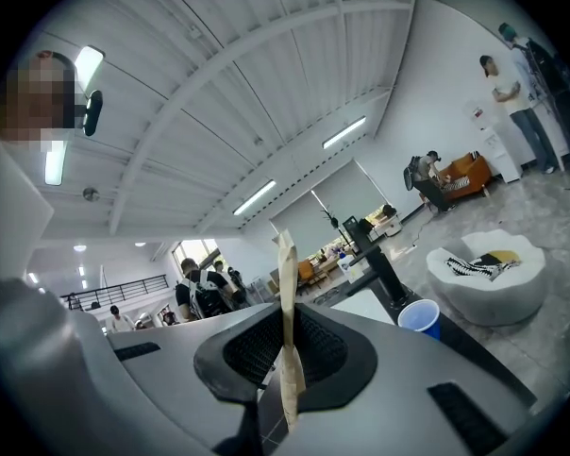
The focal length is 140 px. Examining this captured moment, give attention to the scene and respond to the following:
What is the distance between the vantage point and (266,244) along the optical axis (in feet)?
14.396

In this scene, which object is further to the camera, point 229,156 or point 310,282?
point 310,282

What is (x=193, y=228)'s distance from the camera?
3.136 meters

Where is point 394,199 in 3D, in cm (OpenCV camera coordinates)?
(312.2, -83.2, 341.0)

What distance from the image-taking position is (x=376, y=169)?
357.3 cm

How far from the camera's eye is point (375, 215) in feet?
12.099

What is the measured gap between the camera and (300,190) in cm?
420.8

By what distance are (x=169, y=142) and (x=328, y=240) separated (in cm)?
402.3

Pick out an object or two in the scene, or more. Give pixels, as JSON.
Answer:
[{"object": "tan paper packet", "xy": [286, 273]}]

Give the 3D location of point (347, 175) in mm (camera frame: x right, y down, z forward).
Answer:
(1865, -1594, 3914)

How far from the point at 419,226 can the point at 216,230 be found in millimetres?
5013

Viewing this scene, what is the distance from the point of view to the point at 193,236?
9.999 ft

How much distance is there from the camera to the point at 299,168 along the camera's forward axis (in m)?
3.590

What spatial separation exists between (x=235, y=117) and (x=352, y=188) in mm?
3519

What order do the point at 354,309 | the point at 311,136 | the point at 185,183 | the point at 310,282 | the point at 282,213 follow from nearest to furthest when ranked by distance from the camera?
the point at 354,309, the point at 185,183, the point at 311,136, the point at 310,282, the point at 282,213

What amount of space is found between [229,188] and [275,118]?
1584 millimetres

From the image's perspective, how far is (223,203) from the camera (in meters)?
2.935

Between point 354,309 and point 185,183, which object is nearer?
point 354,309
